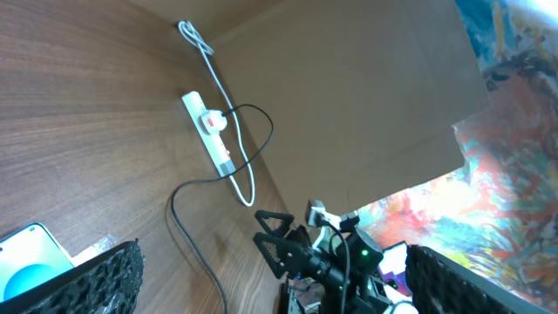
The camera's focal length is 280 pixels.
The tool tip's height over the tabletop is 226 mm.
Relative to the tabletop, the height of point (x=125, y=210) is 0 mm.
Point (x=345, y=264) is 190 mm above the tabletop.
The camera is 259 mm above the tabletop.
